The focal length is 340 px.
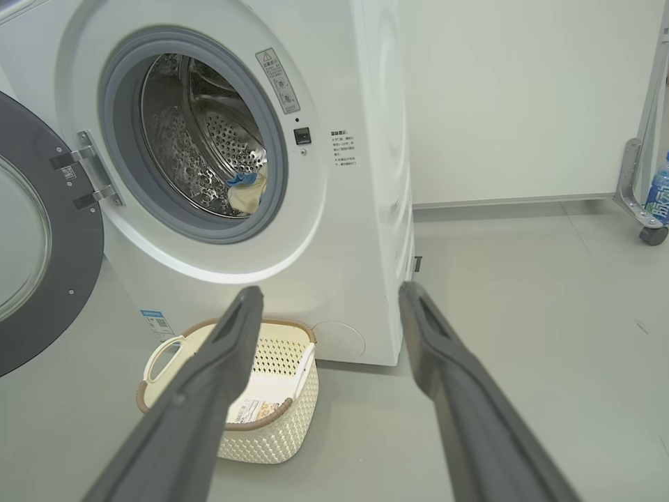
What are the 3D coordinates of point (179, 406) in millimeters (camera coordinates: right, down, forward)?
(-30, 30, 66)

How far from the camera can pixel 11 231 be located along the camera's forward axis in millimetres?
492

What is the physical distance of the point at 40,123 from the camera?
51.1 cm

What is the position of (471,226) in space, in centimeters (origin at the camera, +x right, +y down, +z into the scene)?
(44.4, -7.9, 112.1)

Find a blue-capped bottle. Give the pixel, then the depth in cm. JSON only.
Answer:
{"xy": [663, 185], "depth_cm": 87.6}

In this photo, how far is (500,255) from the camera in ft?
3.114

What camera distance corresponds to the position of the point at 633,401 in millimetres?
535

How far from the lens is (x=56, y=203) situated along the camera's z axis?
1.763ft

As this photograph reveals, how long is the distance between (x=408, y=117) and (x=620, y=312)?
0.707 metres

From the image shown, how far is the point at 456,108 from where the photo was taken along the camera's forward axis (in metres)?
0.964

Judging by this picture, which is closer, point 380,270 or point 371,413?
point 380,270

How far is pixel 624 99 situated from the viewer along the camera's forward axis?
86.3 cm

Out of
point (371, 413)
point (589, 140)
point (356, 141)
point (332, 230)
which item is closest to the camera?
point (356, 141)

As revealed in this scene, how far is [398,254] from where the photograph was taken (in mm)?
646

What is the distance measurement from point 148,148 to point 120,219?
0.147m

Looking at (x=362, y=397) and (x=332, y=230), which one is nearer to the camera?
(x=332, y=230)

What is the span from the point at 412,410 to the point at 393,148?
1.493 ft

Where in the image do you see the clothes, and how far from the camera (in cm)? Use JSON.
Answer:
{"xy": [246, 192], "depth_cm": 66.2}

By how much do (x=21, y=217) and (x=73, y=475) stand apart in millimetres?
473
